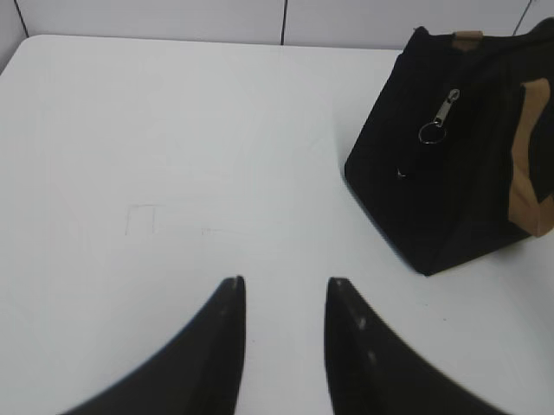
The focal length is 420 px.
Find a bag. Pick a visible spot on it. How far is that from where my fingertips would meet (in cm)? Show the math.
Where the fingertips would meet: pixel (287, 310), depth ≈ 12.0 cm
Bag: pixel (448, 168), depth ≈ 36.4 cm
Forward = object depth - fingertip depth = 36.4 - 12.0 = 24.4 cm
Right of the fingertips ≈ 14.2 cm
Down from the fingertips ≈ -5.6 cm
Total distance = sqrt(forward^2 + right^2 + down^2) = sqrt(24.4^2 + 14.2^2 + (-5.6)^2) = 28.8 cm
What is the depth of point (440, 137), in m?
0.36
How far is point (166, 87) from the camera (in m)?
0.63
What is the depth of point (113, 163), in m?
0.51
